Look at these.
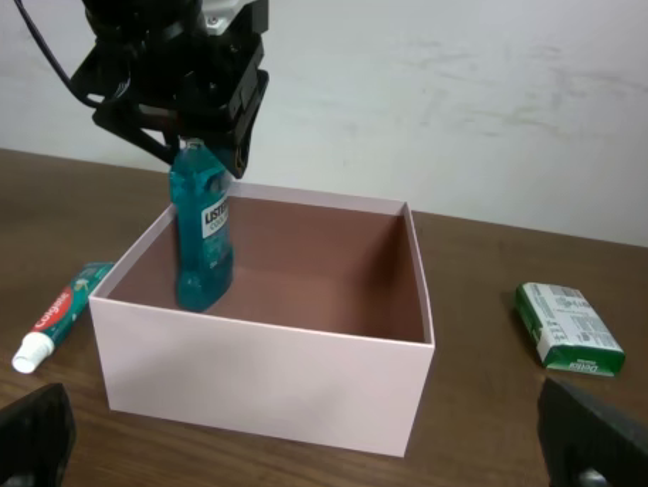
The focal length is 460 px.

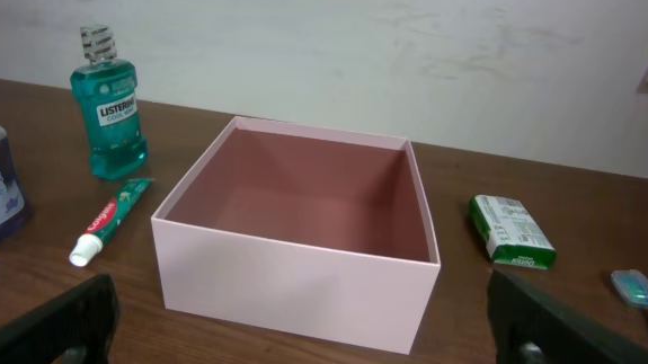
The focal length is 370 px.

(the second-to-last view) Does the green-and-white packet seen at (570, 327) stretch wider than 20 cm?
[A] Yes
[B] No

B

